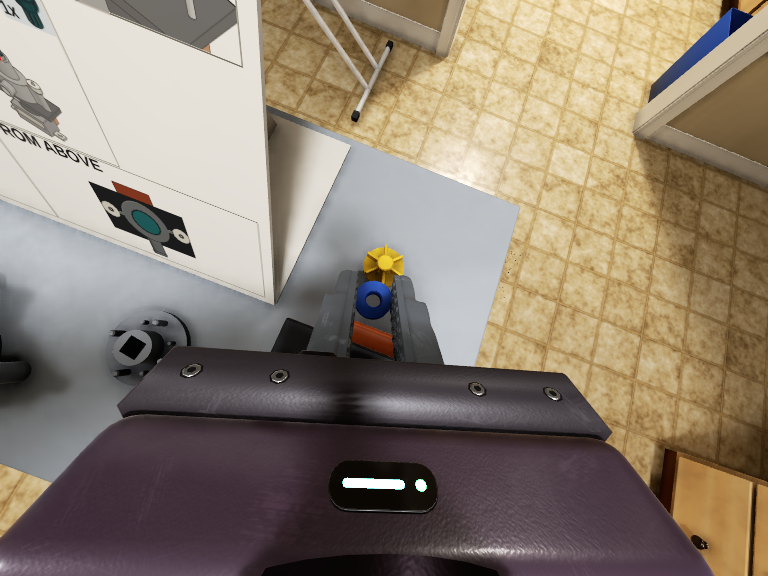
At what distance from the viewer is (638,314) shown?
3.747 feet

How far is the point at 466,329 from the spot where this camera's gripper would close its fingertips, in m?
0.153

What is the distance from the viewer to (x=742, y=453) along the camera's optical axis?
1068mm

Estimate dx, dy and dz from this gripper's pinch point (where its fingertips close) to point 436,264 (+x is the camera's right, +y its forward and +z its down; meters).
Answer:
(0.061, 0.127, -0.025)

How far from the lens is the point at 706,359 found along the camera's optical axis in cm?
113.2

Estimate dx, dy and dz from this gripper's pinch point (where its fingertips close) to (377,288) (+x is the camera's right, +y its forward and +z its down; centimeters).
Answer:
(0.2, -0.3, 0.0)

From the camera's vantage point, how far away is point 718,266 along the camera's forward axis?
122.7 centimetres

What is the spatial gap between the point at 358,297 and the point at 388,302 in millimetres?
18

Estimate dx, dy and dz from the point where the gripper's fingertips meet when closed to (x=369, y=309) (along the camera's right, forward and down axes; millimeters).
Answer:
(-3, -6, 13)

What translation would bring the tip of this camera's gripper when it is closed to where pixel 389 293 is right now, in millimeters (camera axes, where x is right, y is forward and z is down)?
(9, -3, 3)

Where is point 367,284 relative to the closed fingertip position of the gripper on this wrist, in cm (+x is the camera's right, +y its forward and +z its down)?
(-0.4, -0.3, -0.2)

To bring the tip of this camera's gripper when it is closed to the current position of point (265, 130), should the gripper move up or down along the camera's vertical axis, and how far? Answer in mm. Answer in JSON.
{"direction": "up", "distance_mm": 83}

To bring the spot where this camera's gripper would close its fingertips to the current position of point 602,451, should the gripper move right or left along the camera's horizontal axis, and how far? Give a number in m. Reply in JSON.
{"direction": "right", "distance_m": 0.053}

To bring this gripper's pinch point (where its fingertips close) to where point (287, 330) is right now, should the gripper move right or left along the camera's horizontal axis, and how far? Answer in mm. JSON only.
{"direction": "left", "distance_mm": 63}

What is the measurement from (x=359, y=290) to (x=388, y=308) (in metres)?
0.020

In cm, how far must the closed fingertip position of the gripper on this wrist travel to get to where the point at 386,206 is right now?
16.1

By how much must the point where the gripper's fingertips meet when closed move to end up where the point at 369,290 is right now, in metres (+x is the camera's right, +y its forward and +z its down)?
(-0.003, -0.004, 0.002)

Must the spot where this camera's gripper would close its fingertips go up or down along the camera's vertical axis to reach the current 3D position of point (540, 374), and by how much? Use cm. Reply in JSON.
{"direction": "down", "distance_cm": 2.5}

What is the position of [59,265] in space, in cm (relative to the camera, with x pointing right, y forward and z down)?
(-30.0, 25.4, -2.1)

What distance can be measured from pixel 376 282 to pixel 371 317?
0.068 feet
